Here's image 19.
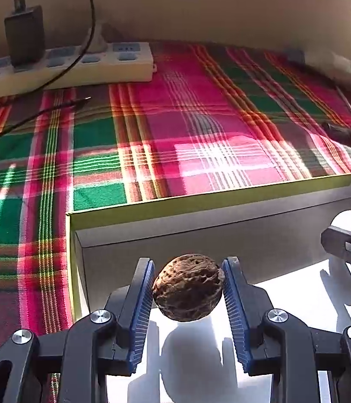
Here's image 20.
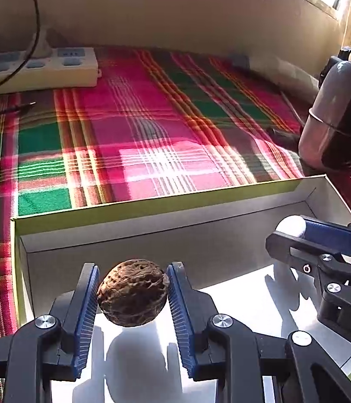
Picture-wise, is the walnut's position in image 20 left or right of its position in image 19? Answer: left
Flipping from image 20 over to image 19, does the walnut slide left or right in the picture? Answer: right
